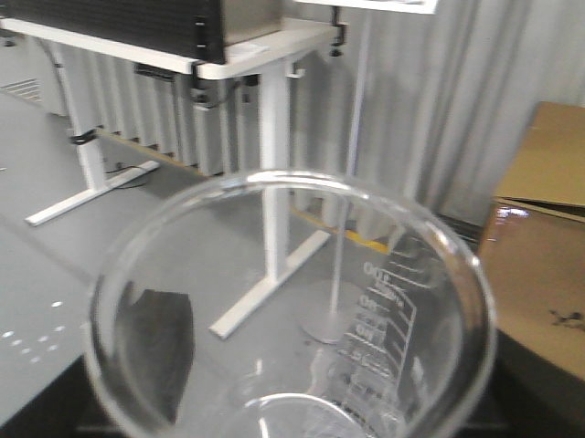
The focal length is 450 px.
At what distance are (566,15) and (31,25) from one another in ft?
4.971

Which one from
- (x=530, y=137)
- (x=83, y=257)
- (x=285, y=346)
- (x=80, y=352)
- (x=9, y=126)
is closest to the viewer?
(x=530, y=137)

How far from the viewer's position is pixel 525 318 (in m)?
0.988

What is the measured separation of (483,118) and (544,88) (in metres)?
0.193

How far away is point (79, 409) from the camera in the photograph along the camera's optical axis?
0.263 feet

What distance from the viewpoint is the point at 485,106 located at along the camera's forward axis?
4.842 feet

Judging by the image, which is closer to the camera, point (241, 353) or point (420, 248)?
point (420, 248)

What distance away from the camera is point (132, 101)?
242.9 cm

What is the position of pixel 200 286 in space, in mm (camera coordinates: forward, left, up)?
(125, 25, -23)

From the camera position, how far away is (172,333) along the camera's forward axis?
109 millimetres

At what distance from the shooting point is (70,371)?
0.282 feet

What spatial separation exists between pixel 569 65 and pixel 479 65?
240mm

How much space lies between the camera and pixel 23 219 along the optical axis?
1970 millimetres

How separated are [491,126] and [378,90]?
0.386 meters

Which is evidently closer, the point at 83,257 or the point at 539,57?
the point at 539,57

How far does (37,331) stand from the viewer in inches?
57.22

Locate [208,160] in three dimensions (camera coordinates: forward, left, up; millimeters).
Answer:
(2197, 407, 218)

